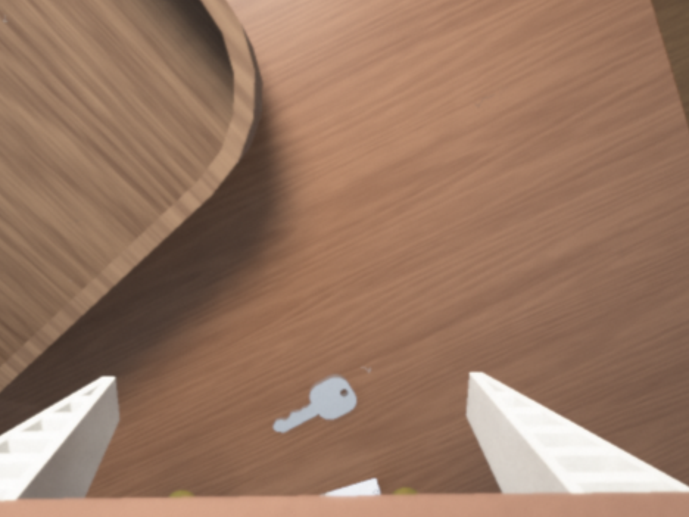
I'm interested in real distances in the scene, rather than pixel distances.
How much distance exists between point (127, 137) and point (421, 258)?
0.441ft

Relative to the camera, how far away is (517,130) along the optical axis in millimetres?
209

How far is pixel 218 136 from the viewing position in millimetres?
192

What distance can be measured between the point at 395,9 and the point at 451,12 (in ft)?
0.073

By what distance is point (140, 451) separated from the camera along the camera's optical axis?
9.19 inches

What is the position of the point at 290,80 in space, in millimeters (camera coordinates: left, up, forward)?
(22, 72, 191)

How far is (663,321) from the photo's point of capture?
24.4cm

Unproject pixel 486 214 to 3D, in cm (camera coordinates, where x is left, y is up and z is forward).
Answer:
(-6.1, 1.9, 21.8)

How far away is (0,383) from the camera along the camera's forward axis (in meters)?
0.158

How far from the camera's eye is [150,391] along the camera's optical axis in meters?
0.225

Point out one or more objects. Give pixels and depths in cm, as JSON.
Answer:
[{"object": "key", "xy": [321, 402], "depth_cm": 23.3}]

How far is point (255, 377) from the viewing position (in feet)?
0.751

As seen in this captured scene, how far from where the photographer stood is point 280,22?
0.605ft

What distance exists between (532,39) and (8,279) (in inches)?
9.42
